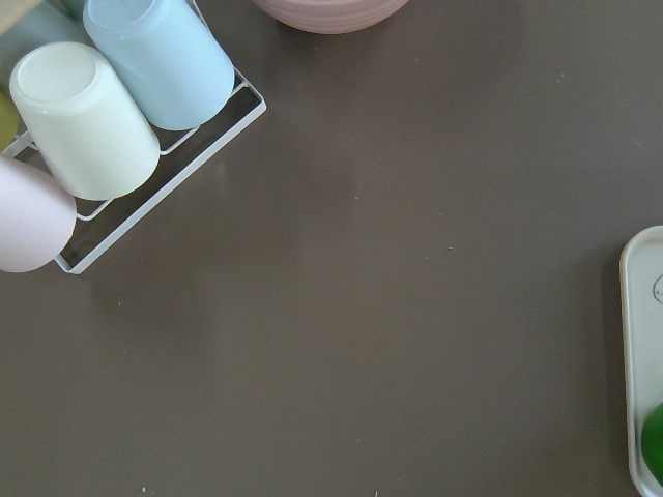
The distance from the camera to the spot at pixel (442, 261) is 40.1 centimeters.
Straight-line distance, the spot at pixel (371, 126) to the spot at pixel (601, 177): 19.8 centimeters.
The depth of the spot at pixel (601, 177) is 40.4 centimeters.
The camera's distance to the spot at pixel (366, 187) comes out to 41.5 centimeters.
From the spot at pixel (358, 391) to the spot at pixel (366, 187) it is 17.0 centimeters.
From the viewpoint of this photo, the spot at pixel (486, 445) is 37.7 centimeters away.
